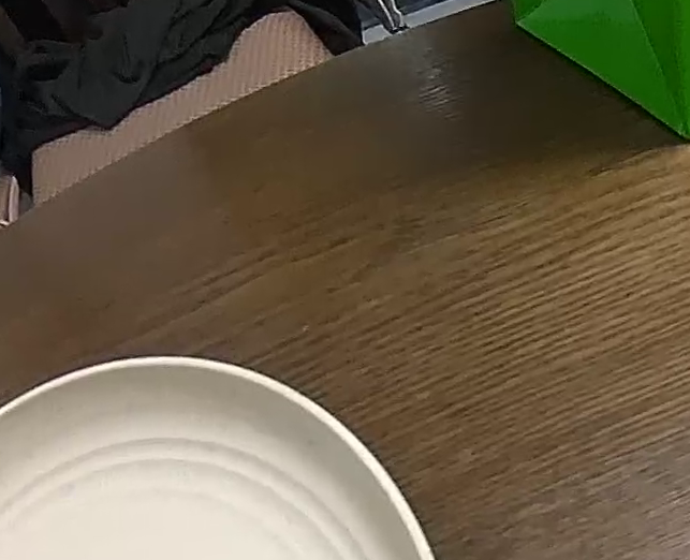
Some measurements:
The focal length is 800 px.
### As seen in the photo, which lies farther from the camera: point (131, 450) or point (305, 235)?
point (305, 235)

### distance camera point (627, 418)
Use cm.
19.1

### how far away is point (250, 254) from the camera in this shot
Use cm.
27.6

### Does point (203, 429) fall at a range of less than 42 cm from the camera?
yep

